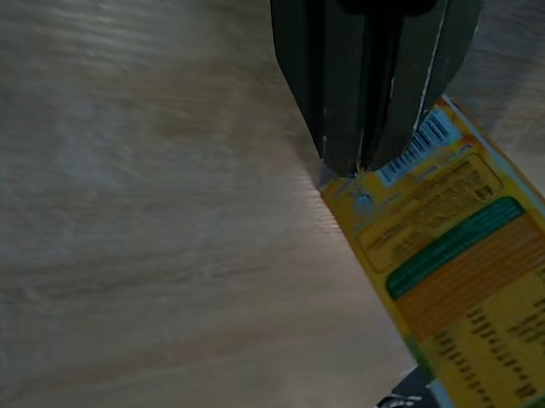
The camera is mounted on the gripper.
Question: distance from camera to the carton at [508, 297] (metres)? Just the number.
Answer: 0.152

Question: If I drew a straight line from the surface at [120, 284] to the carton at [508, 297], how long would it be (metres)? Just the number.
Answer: 0.173

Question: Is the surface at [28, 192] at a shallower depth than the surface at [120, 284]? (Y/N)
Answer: Y

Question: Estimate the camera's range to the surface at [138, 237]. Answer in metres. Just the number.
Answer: 0.217

